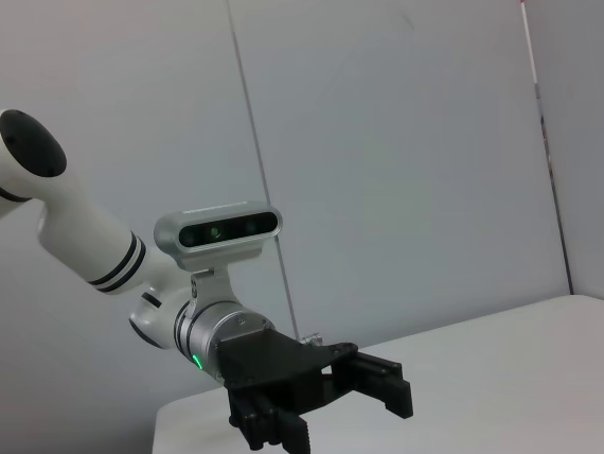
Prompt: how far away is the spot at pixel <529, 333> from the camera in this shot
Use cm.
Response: 85.4

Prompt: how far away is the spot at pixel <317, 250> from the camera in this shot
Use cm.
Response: 93.0

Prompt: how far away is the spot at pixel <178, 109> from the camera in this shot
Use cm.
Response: 88.6

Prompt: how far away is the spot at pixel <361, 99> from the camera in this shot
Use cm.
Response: 92.1

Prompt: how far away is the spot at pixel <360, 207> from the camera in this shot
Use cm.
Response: 93.4

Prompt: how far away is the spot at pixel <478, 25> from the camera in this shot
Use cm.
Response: 93.5

